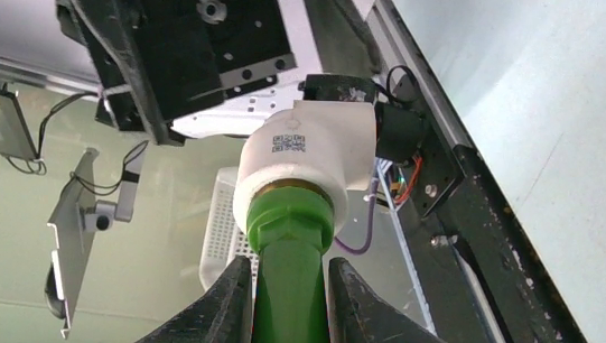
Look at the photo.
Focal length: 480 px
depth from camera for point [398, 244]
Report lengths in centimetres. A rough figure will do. Roughly 56 cm
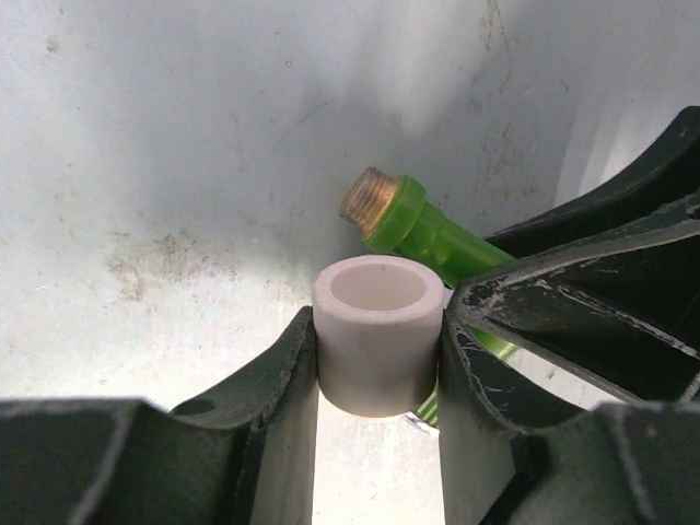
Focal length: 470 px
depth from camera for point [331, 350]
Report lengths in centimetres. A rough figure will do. Roughly 12 cm
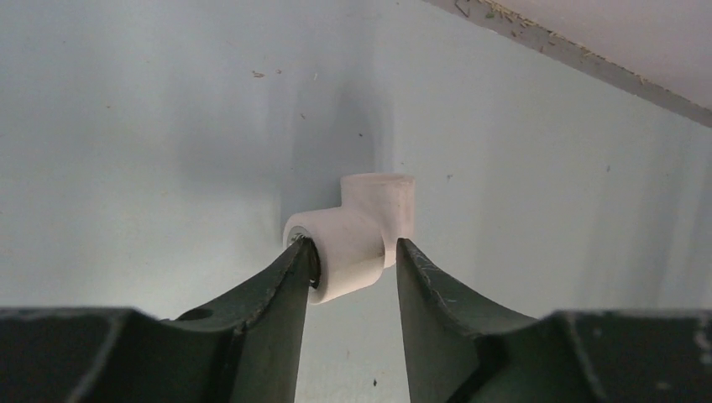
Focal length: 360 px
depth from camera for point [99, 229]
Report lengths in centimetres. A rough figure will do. Roughly 13 cm
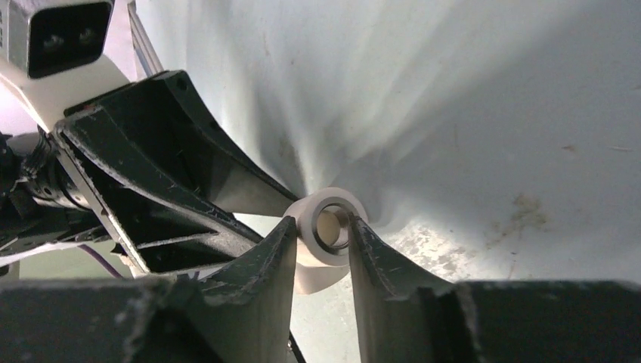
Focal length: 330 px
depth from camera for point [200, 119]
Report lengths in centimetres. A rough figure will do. Roughly 21 cm
